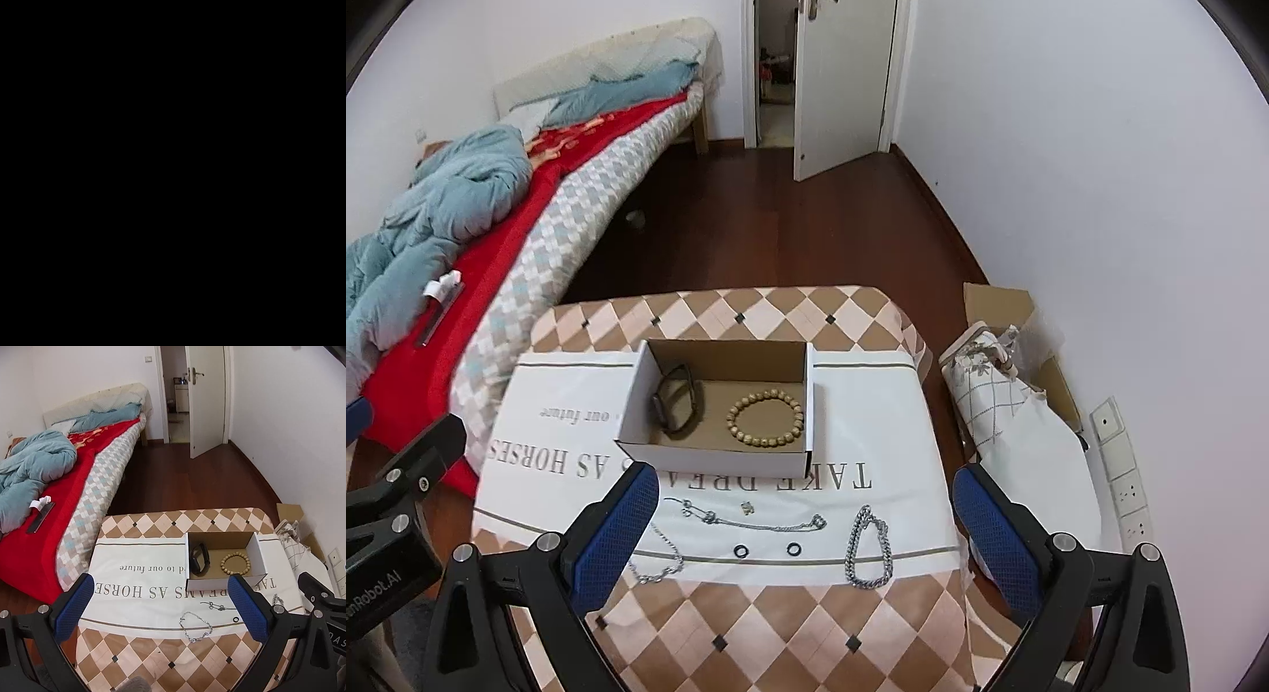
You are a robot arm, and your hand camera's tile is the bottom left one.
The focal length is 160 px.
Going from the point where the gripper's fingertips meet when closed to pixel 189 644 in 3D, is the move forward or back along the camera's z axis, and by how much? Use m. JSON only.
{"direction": "forward", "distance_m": 0.136}

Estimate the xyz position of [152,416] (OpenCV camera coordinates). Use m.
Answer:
(-0.251, -1.385, 1.871)

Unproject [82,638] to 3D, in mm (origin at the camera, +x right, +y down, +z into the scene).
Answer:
(-203, 274, 256)

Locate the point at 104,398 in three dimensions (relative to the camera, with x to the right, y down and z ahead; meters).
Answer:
(-0.826, -1.570, 1.532)

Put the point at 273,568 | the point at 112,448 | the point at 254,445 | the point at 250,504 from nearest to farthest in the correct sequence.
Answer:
the point at 273,568
the point at 112,448
the point at 250,504
the point at 254,445

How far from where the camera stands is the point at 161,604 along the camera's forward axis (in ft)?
1.088

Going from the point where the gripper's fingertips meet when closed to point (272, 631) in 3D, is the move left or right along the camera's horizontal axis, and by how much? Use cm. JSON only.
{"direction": "right", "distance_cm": 5.7}

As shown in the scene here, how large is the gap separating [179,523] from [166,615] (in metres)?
0.275

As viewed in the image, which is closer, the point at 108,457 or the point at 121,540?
the point at 121,540

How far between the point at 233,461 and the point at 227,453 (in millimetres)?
218

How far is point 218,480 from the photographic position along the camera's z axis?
4.882 ft

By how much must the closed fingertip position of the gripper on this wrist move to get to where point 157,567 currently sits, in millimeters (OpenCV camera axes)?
(-27, 81, 272)

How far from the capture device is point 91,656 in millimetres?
229

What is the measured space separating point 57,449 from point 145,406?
153.9 cm

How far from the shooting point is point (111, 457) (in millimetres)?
843

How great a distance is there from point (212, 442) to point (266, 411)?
3.116ft

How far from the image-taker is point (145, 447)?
6.924 feet

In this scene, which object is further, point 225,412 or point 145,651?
point 225,412

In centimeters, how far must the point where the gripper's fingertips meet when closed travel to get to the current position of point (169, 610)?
25.2

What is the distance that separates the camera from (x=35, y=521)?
44.8 centimetres

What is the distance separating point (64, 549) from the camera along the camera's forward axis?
405 mm

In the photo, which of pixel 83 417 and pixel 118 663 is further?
pixel 83 417

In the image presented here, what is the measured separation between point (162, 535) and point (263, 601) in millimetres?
405

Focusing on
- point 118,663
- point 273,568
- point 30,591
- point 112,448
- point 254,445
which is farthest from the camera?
point 254,445

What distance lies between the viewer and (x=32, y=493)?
1.666ft

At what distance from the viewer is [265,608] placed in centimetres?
6.7

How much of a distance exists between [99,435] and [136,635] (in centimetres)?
152.6
